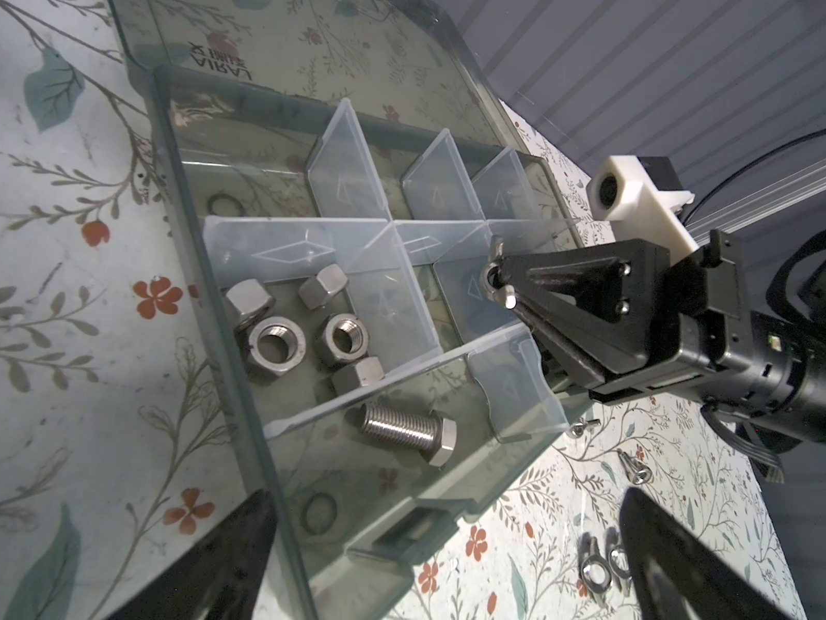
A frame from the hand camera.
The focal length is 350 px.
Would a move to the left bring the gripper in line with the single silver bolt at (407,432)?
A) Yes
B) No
A
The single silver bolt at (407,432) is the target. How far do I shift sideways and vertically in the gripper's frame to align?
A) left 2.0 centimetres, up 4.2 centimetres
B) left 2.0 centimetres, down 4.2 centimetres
B
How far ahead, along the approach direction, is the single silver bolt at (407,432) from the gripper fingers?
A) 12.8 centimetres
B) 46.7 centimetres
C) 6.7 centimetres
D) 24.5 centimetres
C
